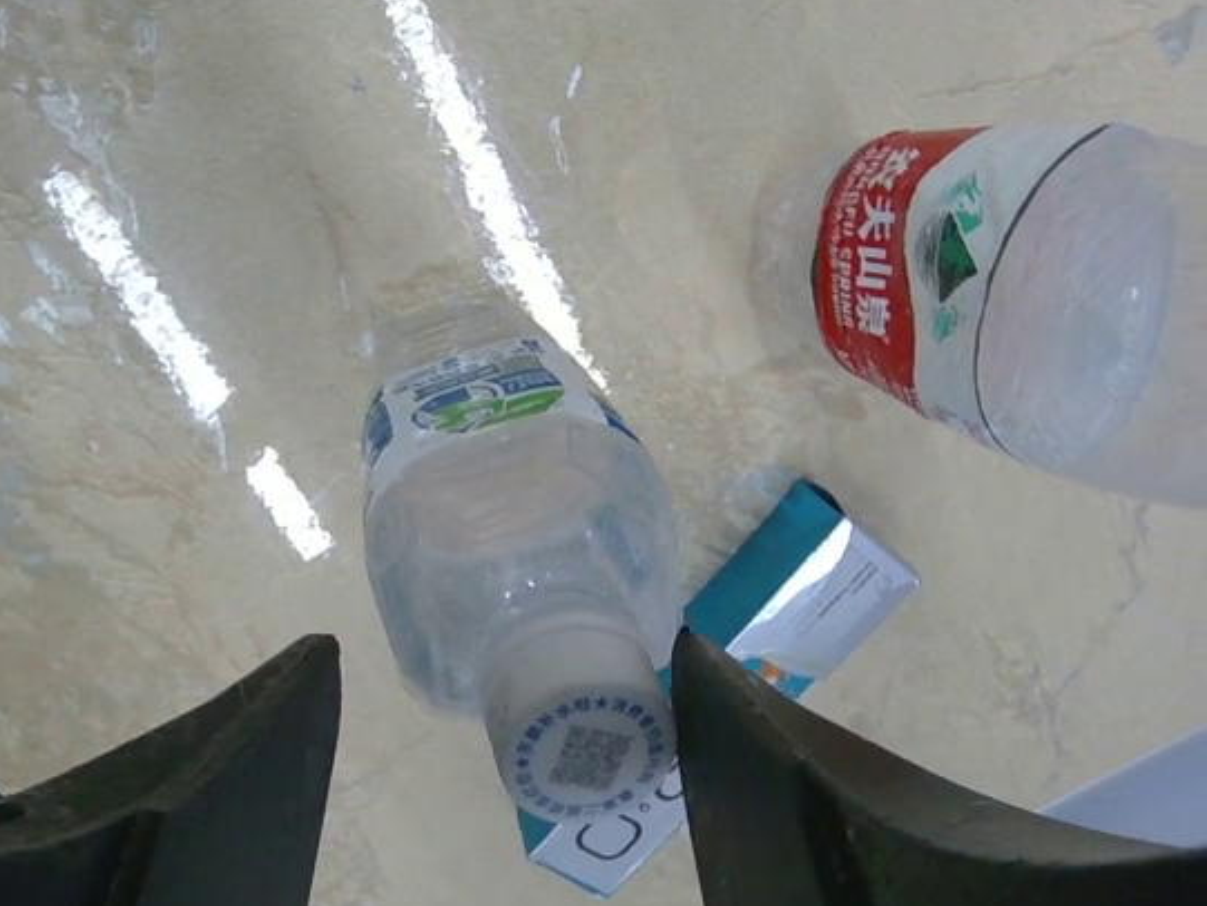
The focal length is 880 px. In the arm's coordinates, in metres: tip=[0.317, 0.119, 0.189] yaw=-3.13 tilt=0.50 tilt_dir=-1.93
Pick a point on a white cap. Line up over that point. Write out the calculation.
White cap: pixel (578, 710)
Spot straight below the gripper: (502, 645)
Gap right in the image ≈ 0.007 m
Gap up in the image ≈ 0.003 m
Image right, in the arm's axes = (cos(yaw), sin(yaw)) = (cos(-3.13), sin(-3.13)) = (-1.000, -0.012)
Image up, in the arm's axes = (-sin(yaw), cos(yaw)) = (0.012, -1.000)
Move = gap right * image right + gap up * image up = 0.007 * (-1.000, -0.012) + 0.003 * (0.012, -1.000) = (-0.007, -0.003) m
New position = tip + move = (0.317, 0.119) + (-0.007, -0.003) = (0.310, 0.116) m
Length of the move = sqrt((-0.007)^2 + (-0.003)^2) = 0.008 m
Lined up before the move (within 0.02 m)? 0.008 < 0.02, so yes
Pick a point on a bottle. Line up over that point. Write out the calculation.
Bottle: pixel (520, 536)
Spot straight below the gripper: (502, 645)
Gap right in the image ≈ 0.006 m
Gap up in the image ≈ 0.014 m
Image right, in the arm's axes = (cos(yaw), sin(yaw)) = (cos(-3.13), sin(-3.13)) = (-1.000, -0.012)
Image up, in the arm's axes = (-sin(yaw), cos(yaw)) = (0.012, -1.000)
Move = gap right * image right + gap up * image up = 0.006 * (-1.000, -0.012) + 0.014 * (0.012, -1.000) = (-0.006, -0.014) m
New position = tip + move = (0.317, 0.119) + (-0.006, -0.014) = (0.311, 0.105) m
Length of the move = sqrt((-0.006)^2 + (-0.014)^2) = 0.015 m
Lined up before the move (within 0.02 m)? 0.015 < 0.02, so yes
